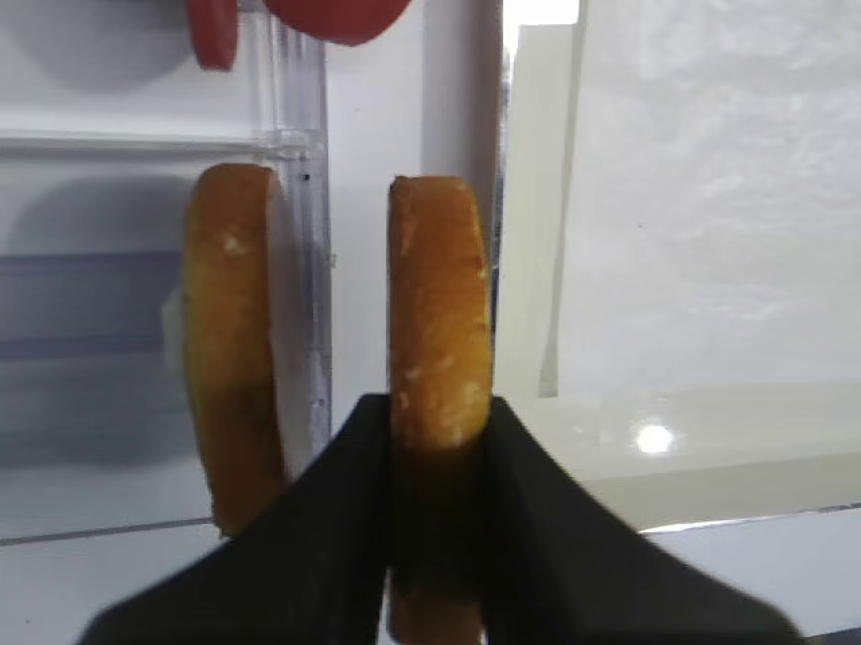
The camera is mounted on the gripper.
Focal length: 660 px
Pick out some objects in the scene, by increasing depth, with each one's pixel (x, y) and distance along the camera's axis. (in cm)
red object: [214, 23]; 15.0 cm
clear plastic container: [110, 120]; 20.6 cm
white paper sheet: [713, 222]; 25.3 cm

